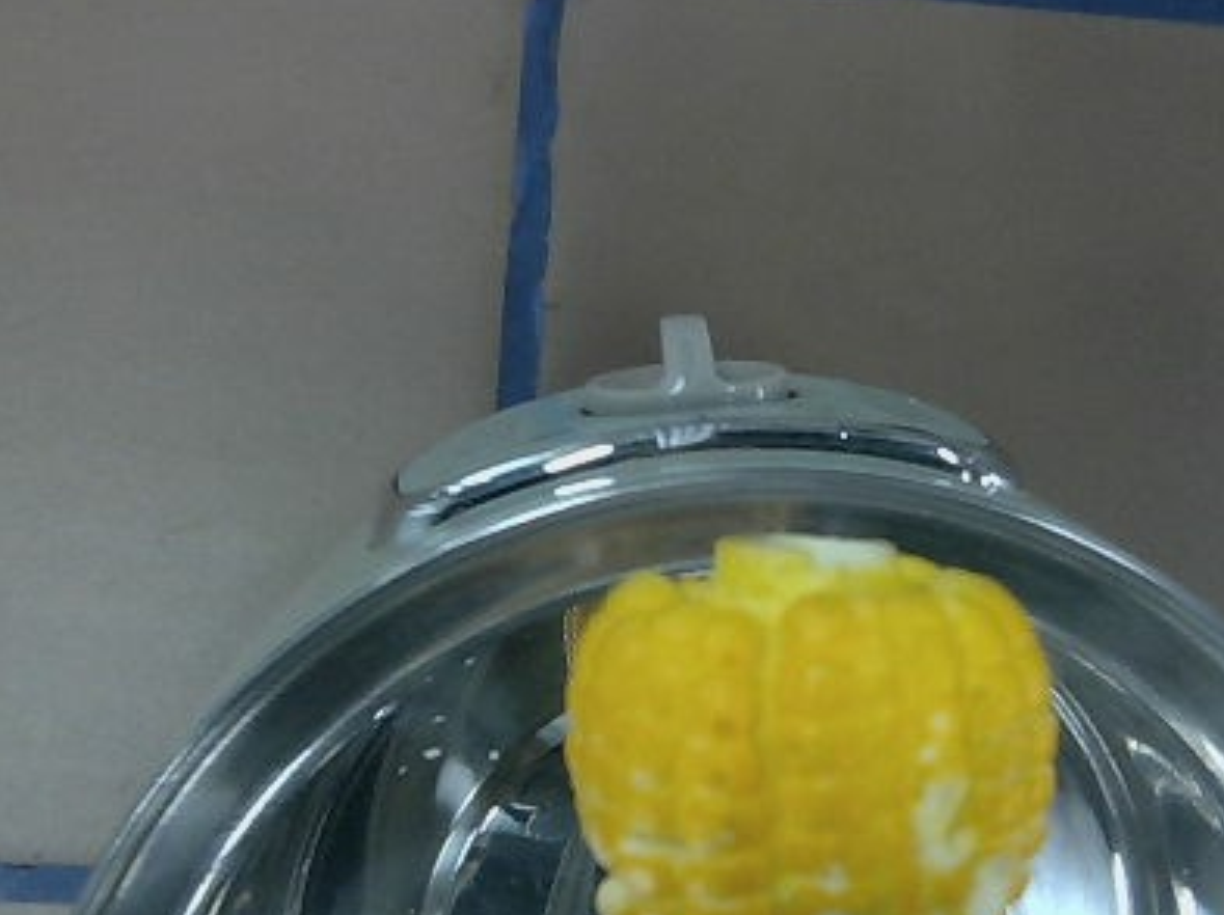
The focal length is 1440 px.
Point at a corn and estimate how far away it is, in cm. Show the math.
Location: (814, 732)
Edges: (602, 883), (1023, 883)
Apparent size = 1023 - 602 = 421 px
Real size: about 3.9 cm
Depth = focal length * real size / apparent size = 1440 * 3.9 / 421 = 13.3 cm
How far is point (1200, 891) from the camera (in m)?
0.288
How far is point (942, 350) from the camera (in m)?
0.360
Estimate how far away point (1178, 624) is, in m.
0.234
